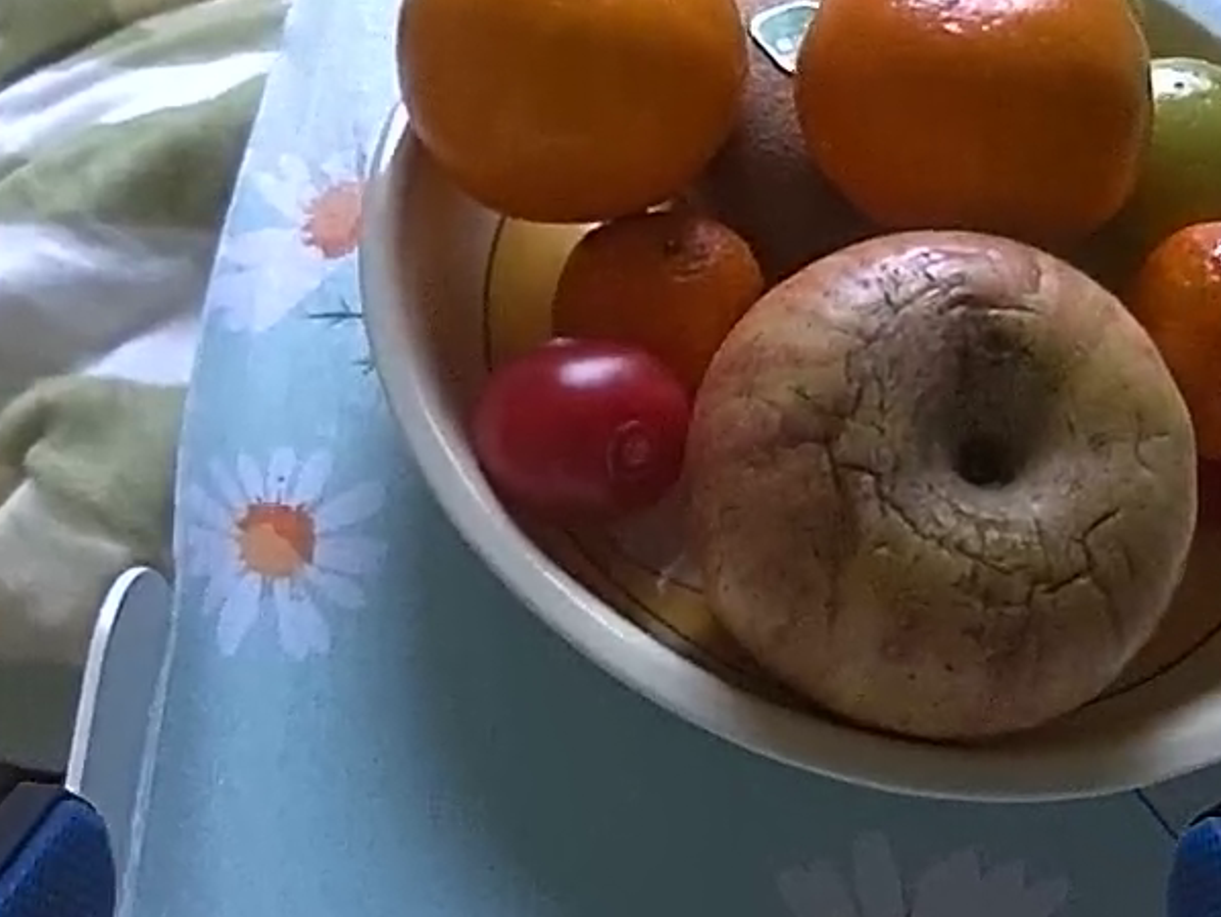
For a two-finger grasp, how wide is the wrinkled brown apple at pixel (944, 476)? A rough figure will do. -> I'd estimate 67 mm.
